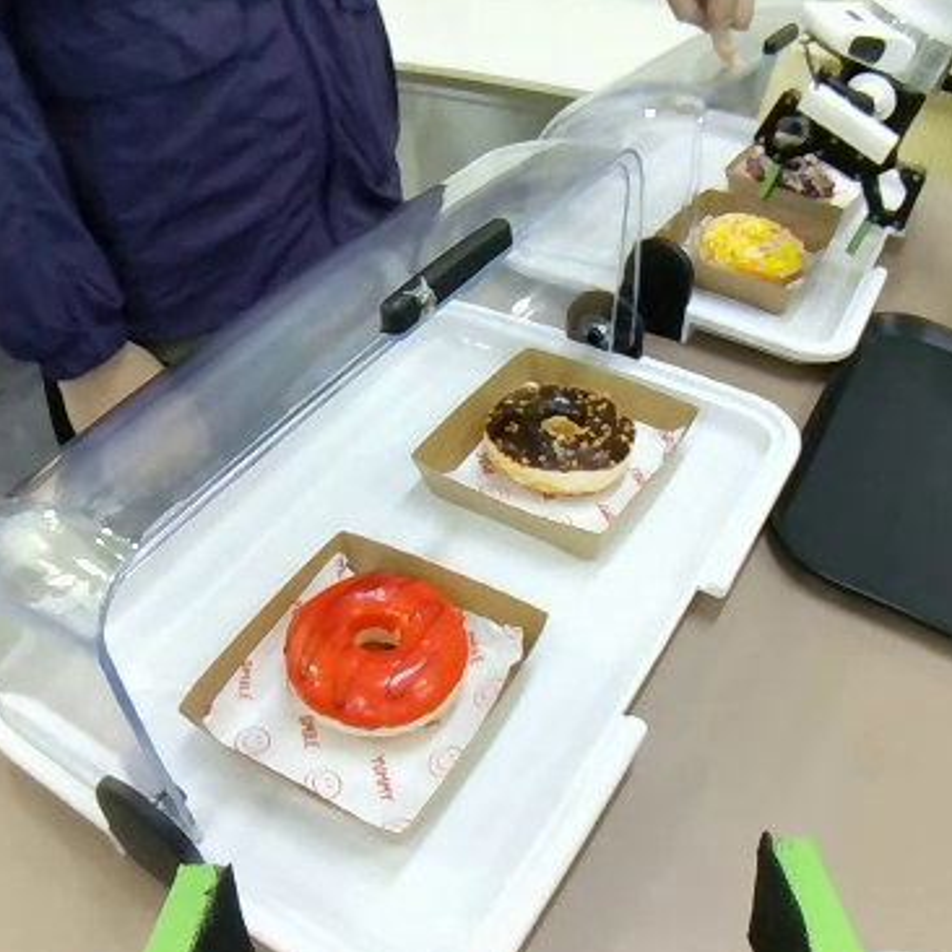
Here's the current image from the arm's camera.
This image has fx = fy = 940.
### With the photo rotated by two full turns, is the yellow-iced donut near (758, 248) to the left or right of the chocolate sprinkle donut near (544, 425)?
Right

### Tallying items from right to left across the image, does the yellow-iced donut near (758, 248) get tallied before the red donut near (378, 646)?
Yes

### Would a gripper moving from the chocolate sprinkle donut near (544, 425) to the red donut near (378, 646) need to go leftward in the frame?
Yes

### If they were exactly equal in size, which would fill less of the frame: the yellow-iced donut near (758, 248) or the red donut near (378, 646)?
The yellow-iced donut

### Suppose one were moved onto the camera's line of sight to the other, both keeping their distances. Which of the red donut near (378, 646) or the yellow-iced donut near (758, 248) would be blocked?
The yellow-iced donut

